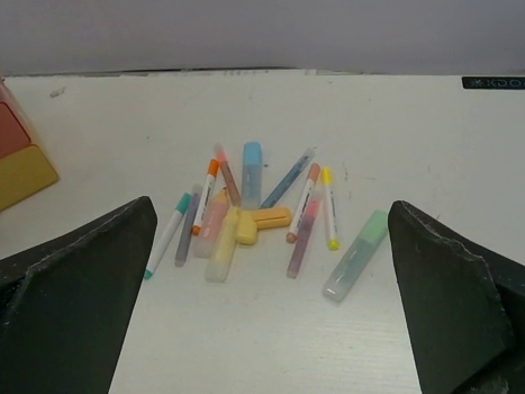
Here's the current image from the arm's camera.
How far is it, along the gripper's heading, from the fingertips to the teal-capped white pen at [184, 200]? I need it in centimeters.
roughly 24.2cm
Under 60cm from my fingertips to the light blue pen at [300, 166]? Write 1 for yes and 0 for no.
1
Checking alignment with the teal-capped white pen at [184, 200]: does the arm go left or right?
left
